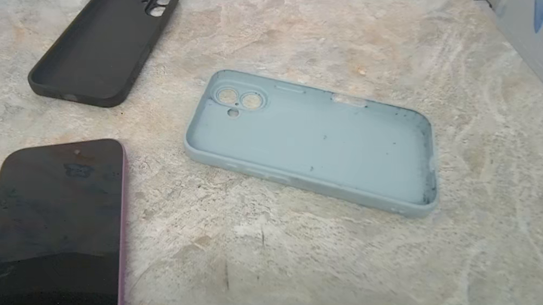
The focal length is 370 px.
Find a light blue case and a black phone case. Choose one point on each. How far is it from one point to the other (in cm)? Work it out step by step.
Light blue case: at (325, 143), depth ≈ 22.5 cm
Black phone case: at (86, 70), depth ≈ 27.0 cm
Difference across the image ≈ 17.1 cm
Depth difference = 27.0 − 22.5 = 4.5 cm
Straight-line distance = √(difference across the image² + depth difference²) = √(17.1² + 4.5²) = 17.7 cm
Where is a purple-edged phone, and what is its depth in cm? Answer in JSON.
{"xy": [50, 256], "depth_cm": 17.8}
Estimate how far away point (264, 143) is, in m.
0.226
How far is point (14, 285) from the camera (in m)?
0.170
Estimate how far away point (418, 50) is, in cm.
29.6
